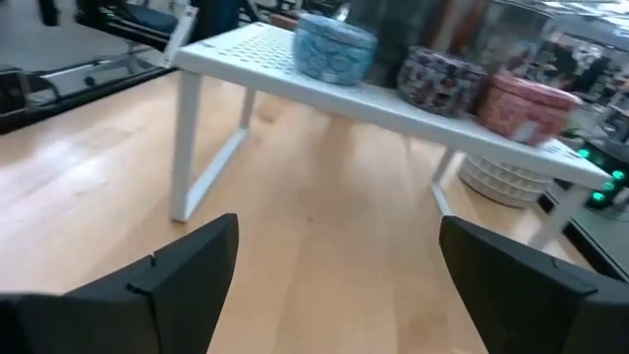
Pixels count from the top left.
**How much approach distance remains between the fingertips and the pink patterned holder at (525, 108) (cm)?**
13.1 cm

**lateral/vertical alignment correction for the pink patterned holder at (525, 108)
Report lengths in cm.**
right 14.0 cm and up 2.2 cm

**By how much should the gripper move forward to bring its tips level with the blue patterned holder at (332, 45) (cm)?**
14.1 cm

**Is the closest approach of the TCP's axis to the blue patterned holder at (332, 45) within 5 cm?**
no

